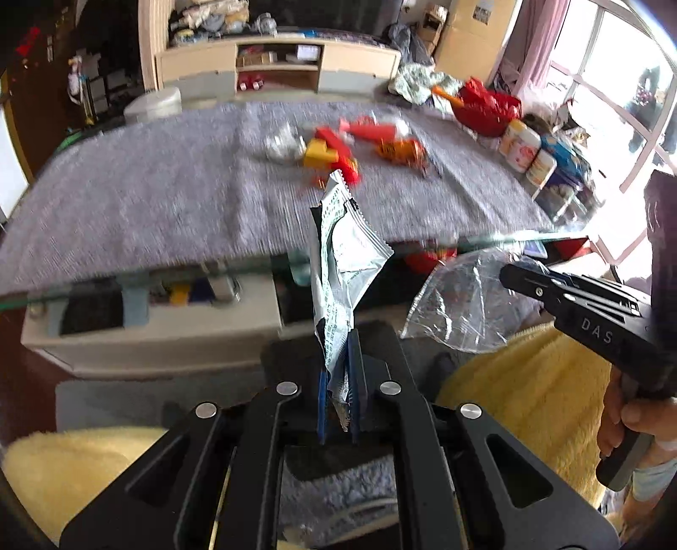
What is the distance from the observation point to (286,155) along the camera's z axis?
0.30 metres

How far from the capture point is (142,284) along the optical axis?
0.19 meters

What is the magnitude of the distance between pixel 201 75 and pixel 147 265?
1.54 meters

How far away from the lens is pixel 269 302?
374 millimetres

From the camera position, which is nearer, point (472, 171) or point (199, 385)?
point (472, 171)

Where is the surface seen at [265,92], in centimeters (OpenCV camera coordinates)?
(-46.0, -112.4, 129.3)

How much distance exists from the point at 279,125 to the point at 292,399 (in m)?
0.42

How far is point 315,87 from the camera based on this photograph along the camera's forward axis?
4.434 feet

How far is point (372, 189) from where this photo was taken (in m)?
0.30

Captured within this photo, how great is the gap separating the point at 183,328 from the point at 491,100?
2.819ft

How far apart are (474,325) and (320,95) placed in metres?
1.66

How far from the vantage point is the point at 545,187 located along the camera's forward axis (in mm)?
467

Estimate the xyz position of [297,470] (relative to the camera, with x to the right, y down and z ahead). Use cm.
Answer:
(-5.0, 23.4, 24.0)

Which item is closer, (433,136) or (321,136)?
(321,136)

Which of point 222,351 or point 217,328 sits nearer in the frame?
point 217,328

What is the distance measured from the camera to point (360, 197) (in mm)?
285

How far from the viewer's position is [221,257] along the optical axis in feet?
0.69

